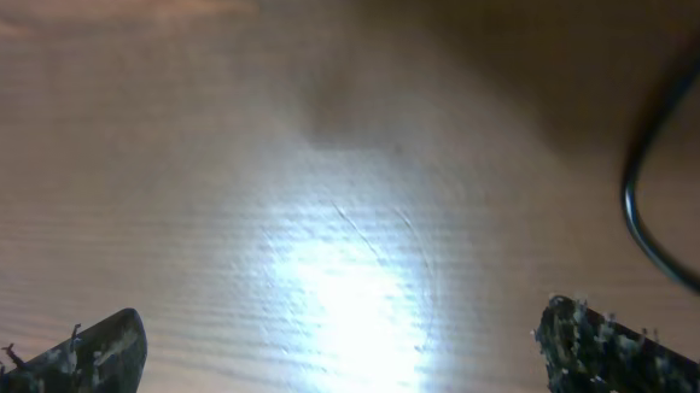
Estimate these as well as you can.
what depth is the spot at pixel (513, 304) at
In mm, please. 162 millimeters
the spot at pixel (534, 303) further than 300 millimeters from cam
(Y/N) N
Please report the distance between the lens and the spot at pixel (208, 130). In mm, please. 162 millimeters
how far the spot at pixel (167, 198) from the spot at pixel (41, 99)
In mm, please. 72 millimeters
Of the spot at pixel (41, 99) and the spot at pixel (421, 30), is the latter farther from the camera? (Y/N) N
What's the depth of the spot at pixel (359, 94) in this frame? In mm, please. 148 millimeters
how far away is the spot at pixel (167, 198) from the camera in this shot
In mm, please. 174 millimeters
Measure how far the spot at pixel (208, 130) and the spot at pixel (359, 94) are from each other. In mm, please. 65 millimeters
